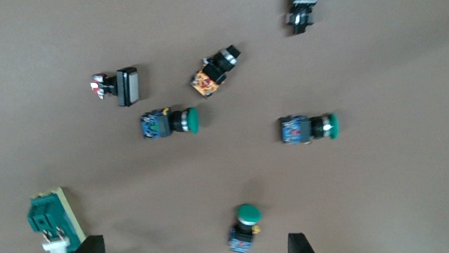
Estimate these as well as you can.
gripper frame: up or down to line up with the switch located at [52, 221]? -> down
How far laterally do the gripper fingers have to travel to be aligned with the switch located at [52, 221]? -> left 24.1cm
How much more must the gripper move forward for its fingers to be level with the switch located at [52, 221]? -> 30.4cm
